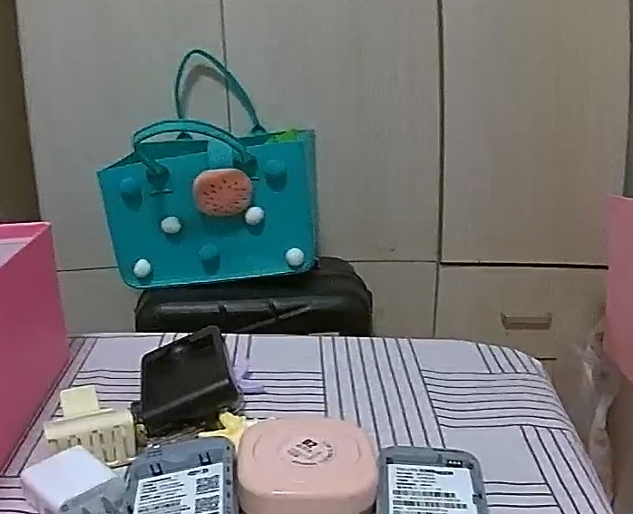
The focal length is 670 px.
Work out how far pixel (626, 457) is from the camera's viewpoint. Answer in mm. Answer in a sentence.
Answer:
From the viewpoint of this photo, pixel (626, 457) is 1080 millimeters away.
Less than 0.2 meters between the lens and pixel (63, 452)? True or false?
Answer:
False.
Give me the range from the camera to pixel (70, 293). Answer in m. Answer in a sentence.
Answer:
In camera coordinates, pixel (70, 293) has a depth of 1.178 meters.
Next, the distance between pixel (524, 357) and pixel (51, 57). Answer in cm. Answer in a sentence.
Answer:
The segment joining pixel (524, 357) and pixel (51, 57) has a length of 91.9 centimeters.
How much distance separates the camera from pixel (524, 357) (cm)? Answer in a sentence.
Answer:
The distance from the camera to pixel (524, 357) is 51.3 centimeters.
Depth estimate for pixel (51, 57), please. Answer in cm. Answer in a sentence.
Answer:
Seen from the camera, pixel (51, 57) lies at a depth of 106.0 centimeters.
